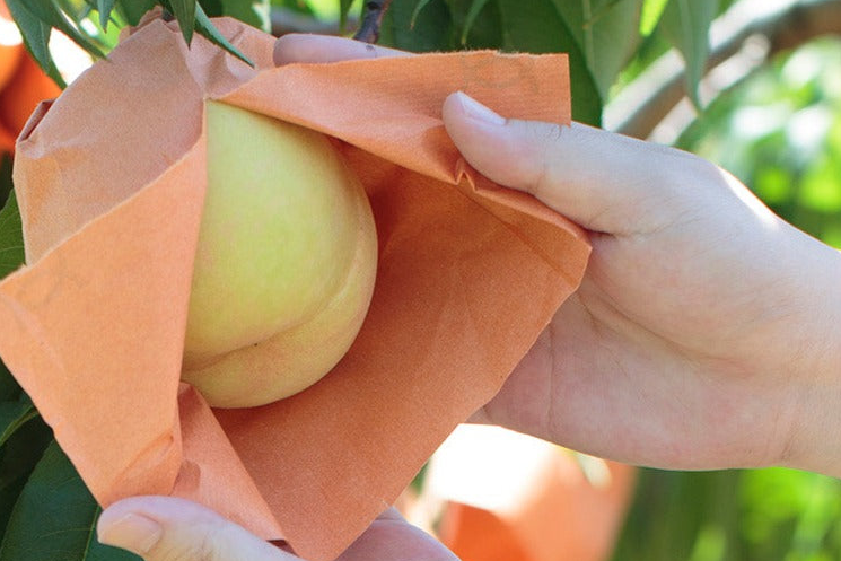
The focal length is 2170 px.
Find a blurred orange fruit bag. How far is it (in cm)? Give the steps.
Location: (525, 515)
Edges: (430, 461), (609, 560)
Apparent size = √((609 - 430)² + (560 - 461)²) = 205 px
Real size ≈ 8.5 cm
Depth = focal length · real size / apparent size = 2170 · 8.5 / 205 = 90.0 cm
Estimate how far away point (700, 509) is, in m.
1.232
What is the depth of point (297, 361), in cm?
57.5
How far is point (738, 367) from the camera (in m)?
0.663
